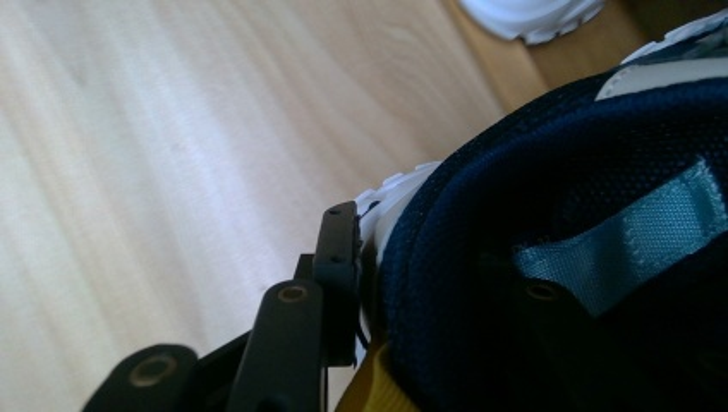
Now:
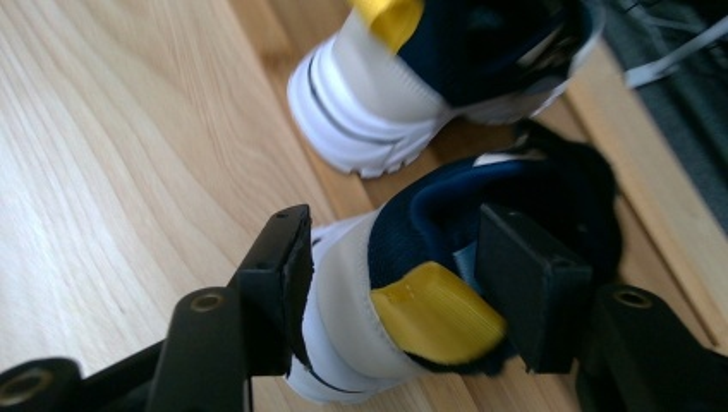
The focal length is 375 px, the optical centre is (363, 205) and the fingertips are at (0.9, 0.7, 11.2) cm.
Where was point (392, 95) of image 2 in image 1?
out of view
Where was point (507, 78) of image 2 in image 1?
out of view
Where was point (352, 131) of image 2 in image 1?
out of view
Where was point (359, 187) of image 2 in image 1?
[524, 57]
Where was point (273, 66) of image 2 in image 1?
out of view
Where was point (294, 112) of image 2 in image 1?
out of view
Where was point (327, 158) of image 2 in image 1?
[487, 26]
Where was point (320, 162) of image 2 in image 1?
[478, 31]
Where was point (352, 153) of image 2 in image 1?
[518, 16]
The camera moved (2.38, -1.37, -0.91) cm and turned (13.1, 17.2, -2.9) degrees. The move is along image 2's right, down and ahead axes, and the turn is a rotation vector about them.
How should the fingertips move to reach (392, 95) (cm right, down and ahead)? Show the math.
In image 1: out of view, so can't triangulate
Depth ≈ 17.3 cm
Right of the camera = (x - centre x) × depth / focal length = (392 - 363) × 17.3 / 375 = 1.3 cm
Down from the camera = (y - centre y) × depth / focal length = (95 - 205) × 17.3 / 375 = -5.1 cm
Offset = (right, down, depth) - fingertips = (1.3, -5.1, 17.3) - (0.9, 0.7, 11.2) = (0.4, -5.8, 6.1) cm
Would closing now pinch that exact spot? no
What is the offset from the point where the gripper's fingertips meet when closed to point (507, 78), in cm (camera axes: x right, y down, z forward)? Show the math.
In image 1: out of view, so can't triangulate
Depth ≈ 15.2 cm
Right of the camera = (x - centre x) × depth / focal length = (507 - 363) × 15.2 / 375 = 5.8 cm
Down from the camera = (y - centre y) × depth / focal length = (78 - 205) × 15.2 / 375 = -5.1 cm
Offset = (right, down, depth) - fingertips = (5.8, -5.1, 15.2) - (0.9, 0.7, 11.2) = (4.9, -5.8, 4.0) cm
Would closing now pinch that exact spot? no
